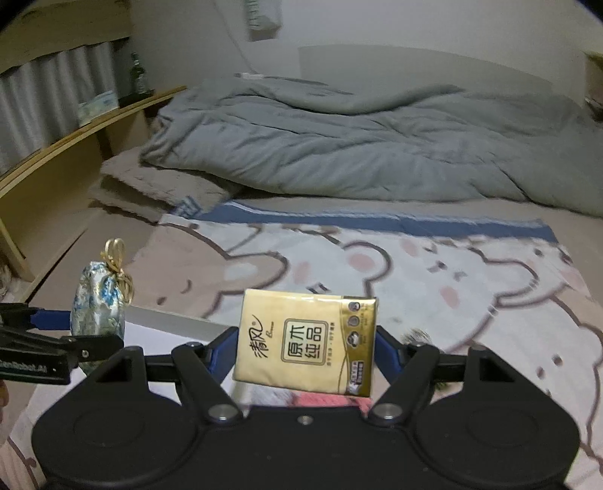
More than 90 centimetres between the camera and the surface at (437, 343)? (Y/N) N.
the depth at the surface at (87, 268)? 18.2 centimetres.
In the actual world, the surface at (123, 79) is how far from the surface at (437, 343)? 161.6 centimetres.
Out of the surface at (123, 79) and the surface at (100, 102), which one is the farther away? The surface at (123, 79).
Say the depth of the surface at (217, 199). 72.8 centimetres.
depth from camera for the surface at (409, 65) 85.5 centimetres.
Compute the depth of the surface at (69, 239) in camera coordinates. 62.2 centimetres.
